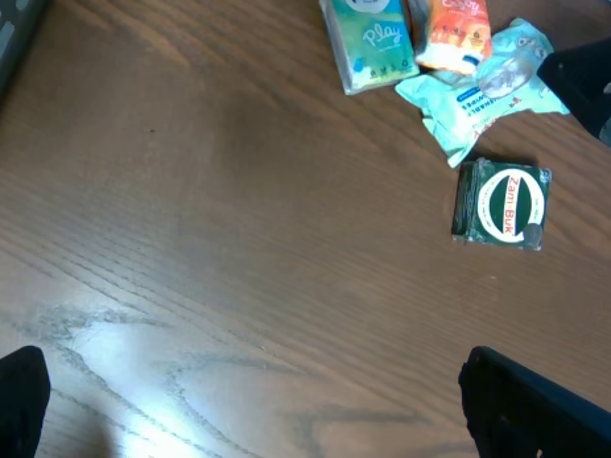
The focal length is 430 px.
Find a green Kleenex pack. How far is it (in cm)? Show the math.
Position in the image: (360, 4)
Endpoints: (332, 43), (405, 22)
Span in pixels = √((405 − 332)² + (43 − 22)²) = 76 px
Actual span ≈ 5.3 cm
Distance from the camera = focal length × actual span / span in pixels = 430 × 5.3 / 76 = 30.0 cm
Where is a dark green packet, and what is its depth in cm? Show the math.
Position in the image: (502, 193)
Endpoints: (457, 198), (545, 209)
Span in pixels = √((545 − 457)² + (209 − 198)²) = 89 px
Actual span ≈ 6.5 cm
Distance from the camera = focal length × actual span / span in pixels = 430 × 6.5 / 89 = 31.4 cm
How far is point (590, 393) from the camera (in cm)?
36.3
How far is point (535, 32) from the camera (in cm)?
32.3
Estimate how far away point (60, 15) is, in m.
0.305
